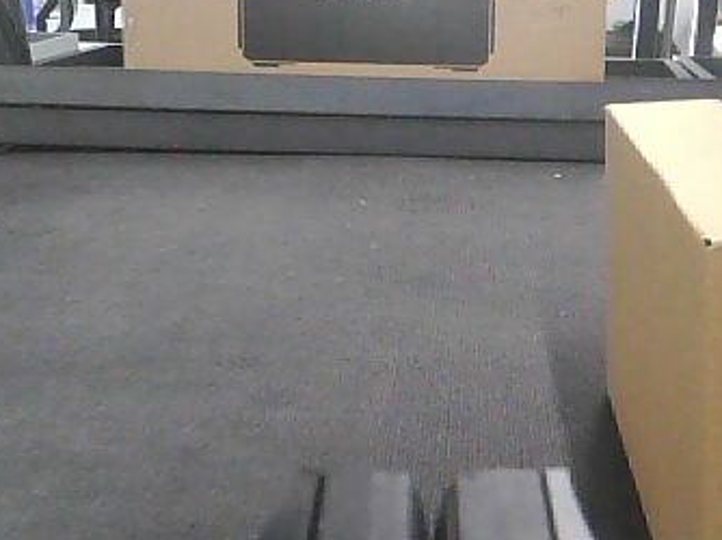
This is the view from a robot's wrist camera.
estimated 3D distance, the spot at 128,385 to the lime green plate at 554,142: no lime green plate in view
the spot at 383,240 rearward offset from the spot at 582,506: 34.7 cm
dark panel (x, y): 366,24
depth of the spot at 206,471: 48.0 cm
